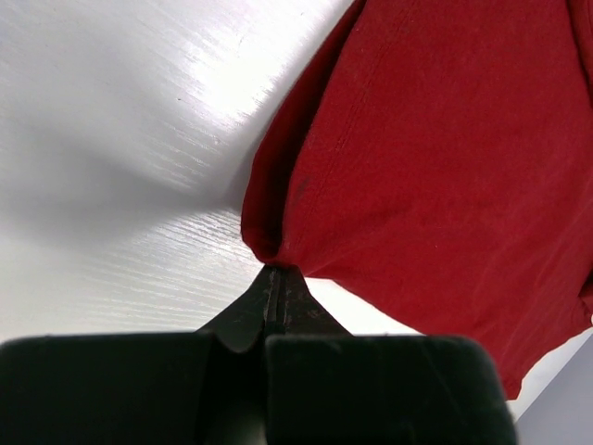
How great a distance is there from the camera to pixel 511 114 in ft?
0.723

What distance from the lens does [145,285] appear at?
0.157 meters

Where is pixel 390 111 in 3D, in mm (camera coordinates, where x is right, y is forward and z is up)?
(44, 174, 56)

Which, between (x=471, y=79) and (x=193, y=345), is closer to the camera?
(x=193, y=345)

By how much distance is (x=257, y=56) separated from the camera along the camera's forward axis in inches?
5.27

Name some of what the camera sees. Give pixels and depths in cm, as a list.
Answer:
- red t-shirt (435, 177): 21.1 cm

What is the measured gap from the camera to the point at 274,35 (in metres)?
0.133

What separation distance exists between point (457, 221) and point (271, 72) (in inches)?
6.48

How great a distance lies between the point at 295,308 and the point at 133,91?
0.089 metres

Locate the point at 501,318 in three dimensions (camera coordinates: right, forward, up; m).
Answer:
(0.202, 0.359, -0.090)

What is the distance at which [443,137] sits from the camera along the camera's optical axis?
200mm

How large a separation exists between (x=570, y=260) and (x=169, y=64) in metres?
0.448

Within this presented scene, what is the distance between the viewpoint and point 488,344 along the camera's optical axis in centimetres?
37.1

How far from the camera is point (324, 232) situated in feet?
0.602

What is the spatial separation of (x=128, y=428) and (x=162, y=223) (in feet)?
0.414

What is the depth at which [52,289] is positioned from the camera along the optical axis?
0.138 meters

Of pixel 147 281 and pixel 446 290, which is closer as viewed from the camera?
pixel 147 281
